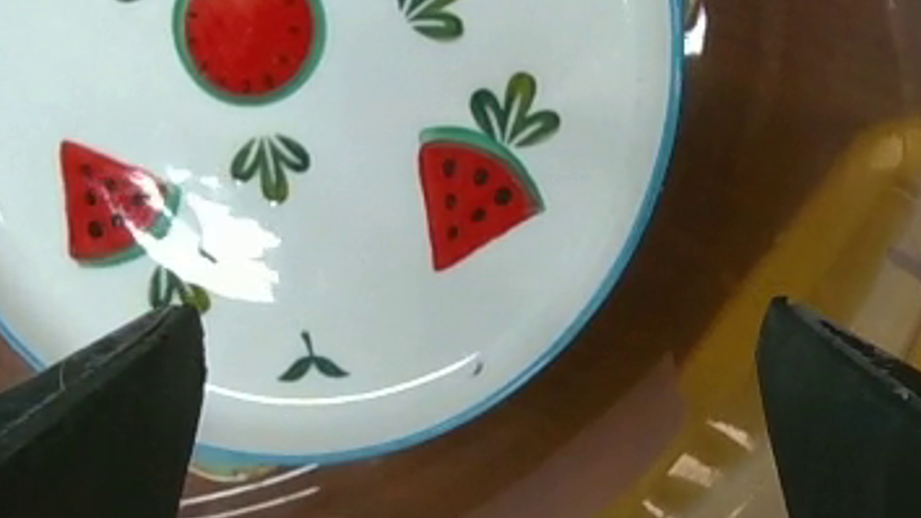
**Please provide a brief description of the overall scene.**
A glossy, round dish decorated with painted fruit and leaves rests on a shiny brown surface. A yellowish object is partly visible on the right, and dark gripper fingers extend into the view from the lower corners. Bright reflections of light appear on the dish and the surface.

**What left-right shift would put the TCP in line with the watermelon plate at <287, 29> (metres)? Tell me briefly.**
From here, 0.049 metres left.

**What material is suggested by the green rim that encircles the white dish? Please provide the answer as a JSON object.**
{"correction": "The rim encircling the white dish is blue, not green.", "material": "The rim appears to be a glossy painted or glazed edge, but the exact material cannot be confirmed from the photo."}

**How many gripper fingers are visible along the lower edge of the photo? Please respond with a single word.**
Two

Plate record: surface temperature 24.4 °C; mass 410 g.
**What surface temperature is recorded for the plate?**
24.4 °C

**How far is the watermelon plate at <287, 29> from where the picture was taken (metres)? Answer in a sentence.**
I'd estimate 0.260 metres.

